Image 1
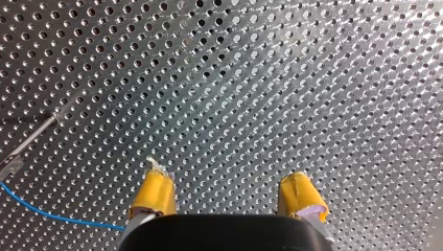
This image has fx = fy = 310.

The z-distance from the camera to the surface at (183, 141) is 17 inches.
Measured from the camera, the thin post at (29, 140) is 14 inches away.
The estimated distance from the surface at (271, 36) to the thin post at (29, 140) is 12 inches.
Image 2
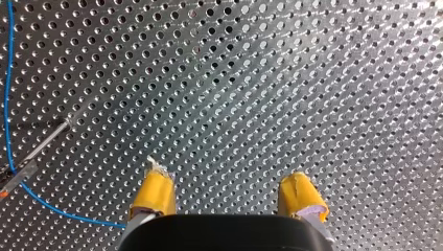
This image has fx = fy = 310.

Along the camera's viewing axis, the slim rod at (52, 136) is 15 inches out.
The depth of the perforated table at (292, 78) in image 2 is 15 inches.
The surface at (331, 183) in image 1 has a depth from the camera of 18 inches.
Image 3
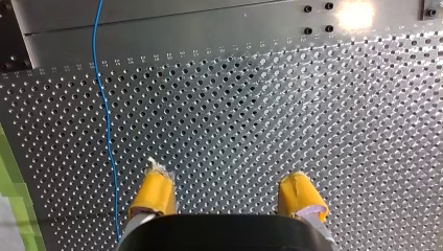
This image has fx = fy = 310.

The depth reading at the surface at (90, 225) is 23 inches.
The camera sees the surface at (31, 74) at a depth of 19 inches.
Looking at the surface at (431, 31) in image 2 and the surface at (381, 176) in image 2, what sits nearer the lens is the surface at (431, 31) in image 2.
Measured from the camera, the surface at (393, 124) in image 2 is 17 inches away.
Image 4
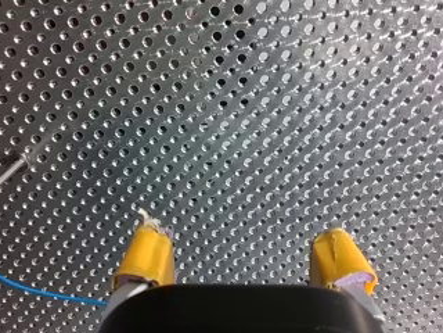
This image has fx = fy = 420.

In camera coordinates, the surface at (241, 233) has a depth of 18 inches.
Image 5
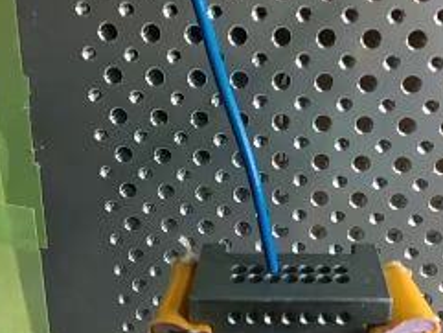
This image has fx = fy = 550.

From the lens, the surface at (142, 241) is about 12 inches away.
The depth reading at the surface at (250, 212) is 11 inches.
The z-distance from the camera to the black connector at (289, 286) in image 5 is 4 inches.
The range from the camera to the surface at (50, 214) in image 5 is 12 inches.
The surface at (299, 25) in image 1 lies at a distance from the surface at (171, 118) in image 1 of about 8 inches.
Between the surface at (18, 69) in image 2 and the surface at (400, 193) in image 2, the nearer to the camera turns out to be the surface at (18, 69) in image 2.
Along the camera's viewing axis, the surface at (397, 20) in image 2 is 14 inches out.
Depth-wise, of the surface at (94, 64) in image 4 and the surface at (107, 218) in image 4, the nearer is the surface at (94, 64) in image 4.
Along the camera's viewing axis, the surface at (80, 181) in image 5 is 12 inches out.
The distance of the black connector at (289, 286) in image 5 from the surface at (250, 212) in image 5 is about 7 inches.
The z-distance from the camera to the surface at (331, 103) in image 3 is 20 inches.
